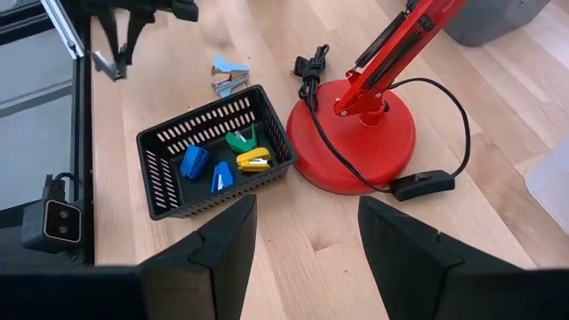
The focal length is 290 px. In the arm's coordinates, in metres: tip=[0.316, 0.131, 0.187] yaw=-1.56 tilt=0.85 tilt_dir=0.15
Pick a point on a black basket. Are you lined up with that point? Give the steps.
Black basket: at (204, 129)
Where the gripper would land if it went straight down: (326, 271)
Gap right in the image: about -0.135 m
Gap up in the image: about 0.161 m
Image right, in the arm's axes = (cos(yaw), sin(yaw)) = (cos(-1.56), sin(-1.56)) = (0.011, -1.000)
Image up, in the arm's axes = (-sin(yaw), cos(yaw)) = (1.000, 0.011)
Move = gap right * image right + gap up * image up = -0.135 * (0.011, -1.000) + 0.161 * (1.000, 0.011) = (0.160, 0.137) m
Goal = tip + move = (0.316, 0.131) + (0.160, 0.137) = (0.476, 0.268) m
Distance to move = sqrt(0.160^2 + 0.137^2) = 0.211 m
Lined up (within 0.02 m)? 0.211 >= 0.02, so no
